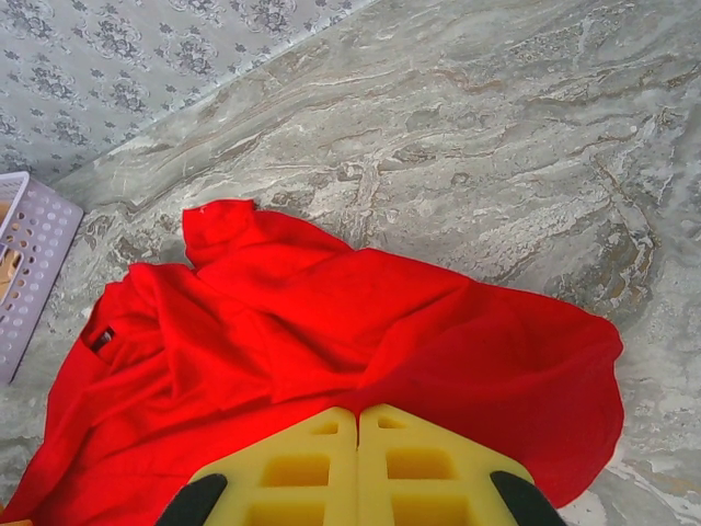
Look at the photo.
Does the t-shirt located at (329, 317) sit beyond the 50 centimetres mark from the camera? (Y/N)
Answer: N
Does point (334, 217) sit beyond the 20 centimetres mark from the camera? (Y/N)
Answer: Y
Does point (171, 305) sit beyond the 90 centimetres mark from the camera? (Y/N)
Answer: N
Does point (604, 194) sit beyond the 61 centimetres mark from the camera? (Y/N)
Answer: N
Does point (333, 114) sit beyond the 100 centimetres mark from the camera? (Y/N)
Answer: N
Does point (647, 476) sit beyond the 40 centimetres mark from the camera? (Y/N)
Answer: N
